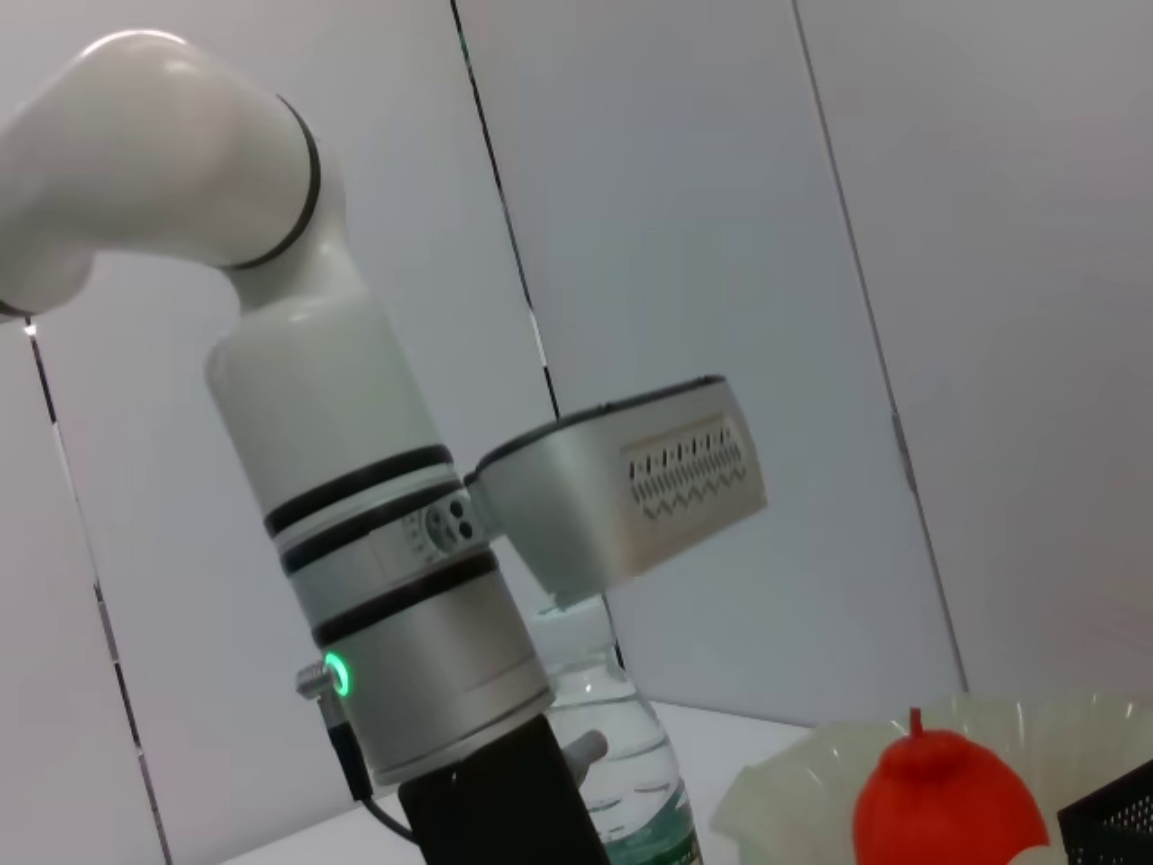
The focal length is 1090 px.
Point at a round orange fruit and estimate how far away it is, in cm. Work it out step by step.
Position in the image: (944, 801)
Edge pixels: (865, 786), (1025, 786)
Size in the image = 1025 - 865 = 160 px
Real size ≈ 6.9 cm
Depth = focal length * real size / size in the image = 1090 * 6.9 / 160 = 47.0 cm
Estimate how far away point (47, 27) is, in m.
0.844
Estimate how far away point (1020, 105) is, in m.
0.542
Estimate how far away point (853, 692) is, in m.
0.752
